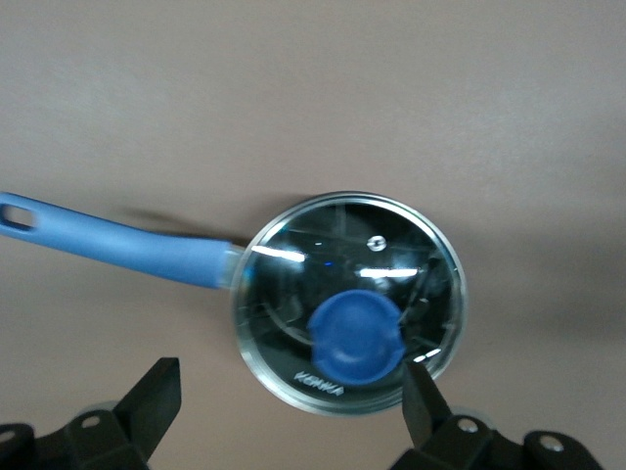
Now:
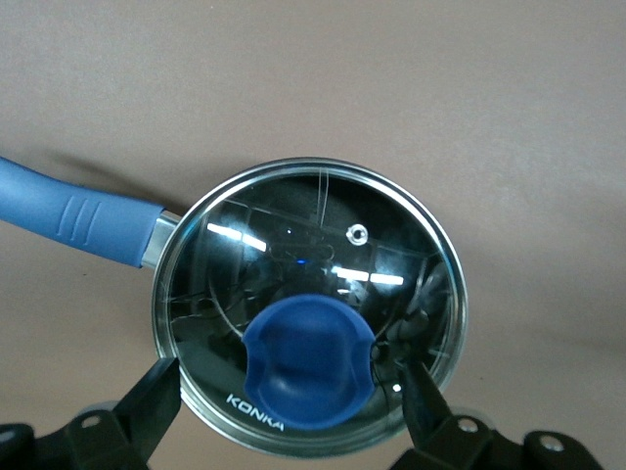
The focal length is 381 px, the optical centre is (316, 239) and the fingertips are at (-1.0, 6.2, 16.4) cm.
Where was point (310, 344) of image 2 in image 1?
[357, 324]
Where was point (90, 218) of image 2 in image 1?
[179, 258]
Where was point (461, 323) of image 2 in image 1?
[463, 299]
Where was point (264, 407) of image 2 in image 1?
[328, 374]
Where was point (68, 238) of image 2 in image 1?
[166, 274]
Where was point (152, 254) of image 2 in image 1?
[224, 277]
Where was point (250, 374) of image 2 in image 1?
[318, 350]
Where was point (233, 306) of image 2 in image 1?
[283, 307]
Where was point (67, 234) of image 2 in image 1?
[165, 271]
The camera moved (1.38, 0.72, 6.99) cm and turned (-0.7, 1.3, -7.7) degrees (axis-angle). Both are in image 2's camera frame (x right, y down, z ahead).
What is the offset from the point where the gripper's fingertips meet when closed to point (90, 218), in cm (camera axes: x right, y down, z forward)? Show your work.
In image 1: (179, 258)
Lens distortion: small
With the camera's turn undone = (179, 258) rotated by (0.7, -1.3, 7.7) degrees = (168, 234)
Parallax in x = 168 − 90 = 78 px
Pixels from centre = 168 − 316 = -148 px
Depth = (focal length × move right − pixels from centre × move ahead) / parallax = (381 × 1.38 − (-148) × 6.99) / 78 = (525.78 − (-1034.52)) / 78 = 1560.3 / 78 = 20.0 cm
Right of the camera = (x − centre x) × depth / focal length = (90 − 316) × 20.0 / 381 = -11.9 cm
Down from the camera = (y − centre y) × depth / focal length = (218 − 239) × 20.0 / 381 = -1.1 cm
From the fingertips = (right, down, depth) − fingertips = (-11.9, -1.1, 20.0) − (-1.0, 6.2, 16.4) = (-10.9, -7.3, 3.6) cm
Would closing now pinch that exact spot? no
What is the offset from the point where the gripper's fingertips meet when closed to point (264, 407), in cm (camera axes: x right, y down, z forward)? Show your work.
In image 1: (328, 374)
Lens distortion: small
With the camera's turn undone = (328, 374) rotated by (0.7, -1.3, 7.7) degrees = (302, 369)
Parallax in x = 302 − 264 = 38 px
Pixels from centre = 302 − 316 = -14 px
Depth = (focal length × move right − pixels from centre × move ahead) / parallax = (381 × 1.38 − (-14) × 6.99) / 38 = (525.78 − (-97.86)) / 38 = 623.64 / 38 = 16.4 cm
Right of the camera = (x − centre x) × depth / focal length = (264 − 316) × 16.4 / 381 = -2.2 cm
Down from the camera = (y − centre y) × depth / focal length = (407 − 239) × 16.4 / 381 = 7.2 cm
From the fingertips = (right, down, depth) − fingertips = (-2.2, 7.2, 16.4) − (-1.0, 6.2, 16.4) = (-1.2, 1.0, 0.0) cm
Would closing now pinch that exact spot? maybe
